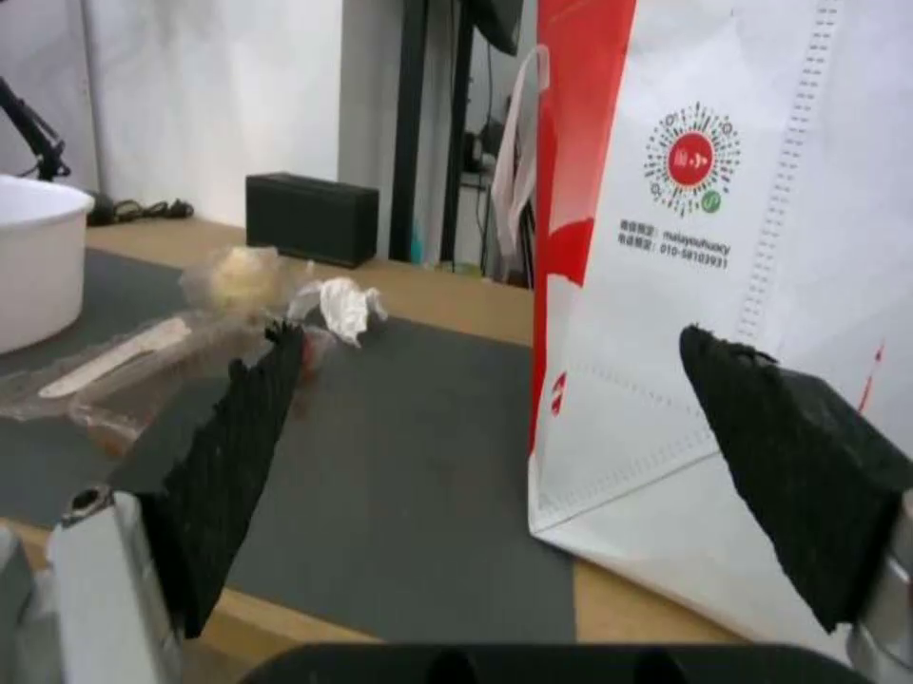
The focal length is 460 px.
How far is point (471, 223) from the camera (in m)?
2.00
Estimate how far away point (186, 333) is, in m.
0.45
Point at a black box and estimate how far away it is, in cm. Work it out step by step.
Location: (305, 217)
Opposite edges: (246, 206), (376, 231)
Apparent size = sqrt((376 - 246)^2 + (231 - 206)^2) = 132 px
Physical size ≈ 22.3 cm
Depth = focal length * physical size / apparent size = 460 * 22.3 / 132 = 77.7 cm
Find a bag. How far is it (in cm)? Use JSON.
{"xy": [724, 186], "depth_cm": 24.1}
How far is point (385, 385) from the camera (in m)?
0.46
